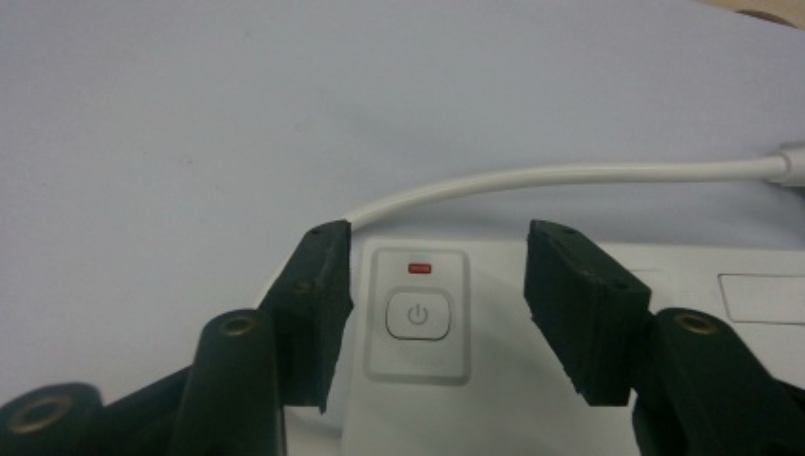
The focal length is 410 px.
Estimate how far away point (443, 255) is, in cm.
12.4
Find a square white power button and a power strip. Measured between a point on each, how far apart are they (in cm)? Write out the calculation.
Square white power button: at (418, 314), depth ≈ 11.7 cm
Power strip: at (462, 390), depth ≈ 11.1 cm
Gap in the image plane ≈ 2.2 cm
Depth gap = 11.7 - 11.1 = 0.6 cm
Distance = sqrt(gap in the image plane^2 + depth gap^2) = sqrt(2.2^2 + 0.6^2) = 2.3 cm
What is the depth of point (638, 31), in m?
0.192
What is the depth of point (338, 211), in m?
0.161
